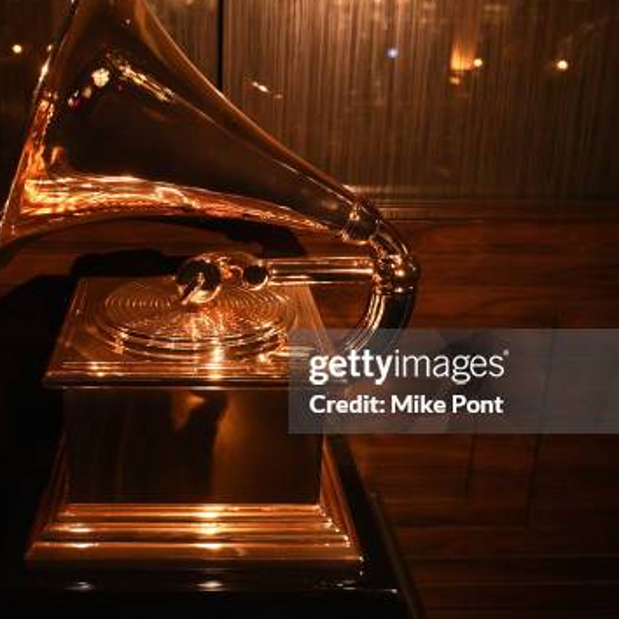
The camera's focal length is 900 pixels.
The trophy base seen at column 196, row 534 sits 109.2 centimetres from the camera.
The distance from the camera to the trophy horn seen at column 177, row 153 is 106.8 centimetres.
Judging by eye, the gramophone tone arm seen at column 296, row 271 is 114.6 centimetres from the camera.
The difference in camera distance, the point at column 34, row 359 minus the point at column 125, row 383, is 44.6 centimetres.
Depth comparison of the gold gramophone trophy seen at column 186, row 329 and the point at column 558, row 58: the farther is the point at column 558, row 58.
